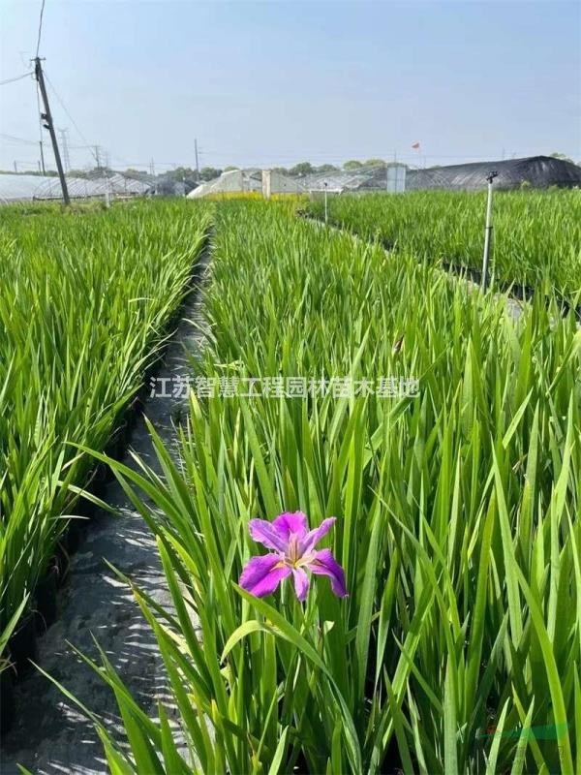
[INFO] the purple iris flower range from camera (centimetres): 104.0
[INFO] distance from the iris petal at pixel x=263, y=574 to the purple iris flower at pixel x=290, y=556 (centimetres): 4.1
[INFO] the purple iris flower aperture needed (centimetres): 10.4
[INFO] grip width for the iris petal at pixel x=263, y=574 (centimetres): 4.7
